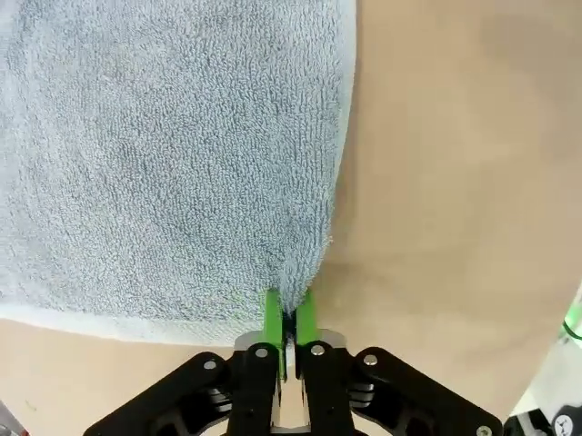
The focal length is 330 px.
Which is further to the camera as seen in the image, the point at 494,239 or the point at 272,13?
the point at 494,239

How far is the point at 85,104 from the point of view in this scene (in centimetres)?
12.3

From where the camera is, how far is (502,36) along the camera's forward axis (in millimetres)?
101

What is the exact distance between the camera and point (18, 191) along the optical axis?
0.14 metres

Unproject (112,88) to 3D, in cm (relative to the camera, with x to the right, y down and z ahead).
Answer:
(-7.7, -5.9, 12.0)

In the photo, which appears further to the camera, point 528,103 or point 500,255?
point 500,255

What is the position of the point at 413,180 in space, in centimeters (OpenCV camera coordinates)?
(5.1, -1.8, 13.0)

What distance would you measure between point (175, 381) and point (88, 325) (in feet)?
0.43

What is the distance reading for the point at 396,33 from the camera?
10.7 cm

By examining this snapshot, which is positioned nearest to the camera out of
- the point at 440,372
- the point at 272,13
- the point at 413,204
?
the point at 272,13

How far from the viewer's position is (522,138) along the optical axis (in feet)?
0.39

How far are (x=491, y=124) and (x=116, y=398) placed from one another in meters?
0.30

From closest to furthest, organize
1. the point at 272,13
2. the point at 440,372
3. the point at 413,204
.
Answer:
the point at 272,13 → the point at 413,204 → the point at 440,372

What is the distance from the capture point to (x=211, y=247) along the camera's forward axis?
5.84 inches

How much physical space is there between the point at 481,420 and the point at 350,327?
98mm

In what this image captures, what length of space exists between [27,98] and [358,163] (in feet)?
0.55

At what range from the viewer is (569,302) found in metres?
0.15

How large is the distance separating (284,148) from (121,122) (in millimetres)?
73

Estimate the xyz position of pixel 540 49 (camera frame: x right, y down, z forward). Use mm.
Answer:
(111, -78, 100)

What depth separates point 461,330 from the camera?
0.16 m

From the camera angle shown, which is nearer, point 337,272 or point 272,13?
point 272,13

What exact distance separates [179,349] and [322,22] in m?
0.18

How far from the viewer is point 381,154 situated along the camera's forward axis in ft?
0.42
